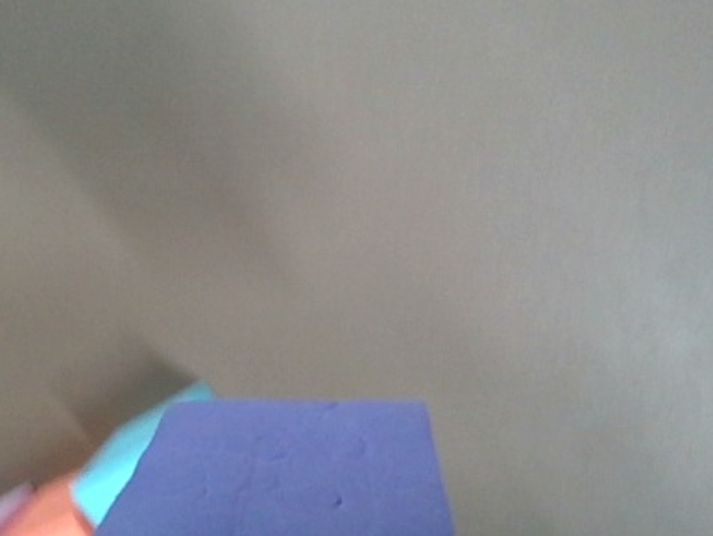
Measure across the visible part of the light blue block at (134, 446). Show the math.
True span ≈ 8.0 cm
Edge pixels: (80, 507), (189, 386)
Span in pixels = sqrt((189 - 80)^2 + (507 - 386)^2) = 163 px
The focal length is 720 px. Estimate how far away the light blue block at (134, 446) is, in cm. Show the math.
Depth = focal length * true span / span in pixels = 720 * 8.0 / 163 = 35.3 cm
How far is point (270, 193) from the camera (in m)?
0.34
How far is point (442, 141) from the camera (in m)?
0.32
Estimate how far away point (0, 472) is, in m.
0.41
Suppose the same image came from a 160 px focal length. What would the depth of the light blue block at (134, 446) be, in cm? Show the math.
Depth = focal length * true span / span in pixels = 160 * 8.0 / 163 = 7.9 cm
